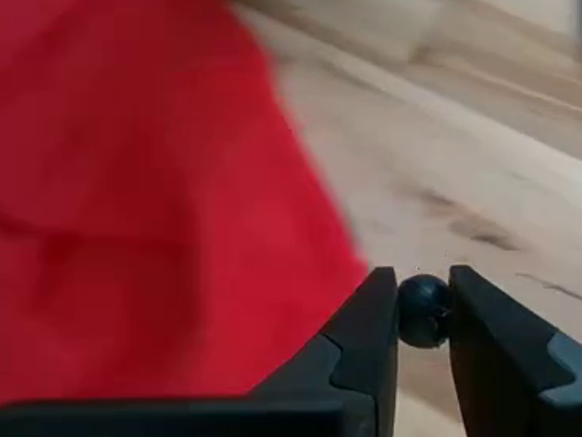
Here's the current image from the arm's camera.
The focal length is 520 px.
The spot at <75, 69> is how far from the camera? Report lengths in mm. 307
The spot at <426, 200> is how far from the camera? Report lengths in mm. 241
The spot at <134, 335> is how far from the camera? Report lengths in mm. 272
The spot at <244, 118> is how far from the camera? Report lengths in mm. 253
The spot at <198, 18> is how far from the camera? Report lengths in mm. 286
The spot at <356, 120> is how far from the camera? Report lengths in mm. 258
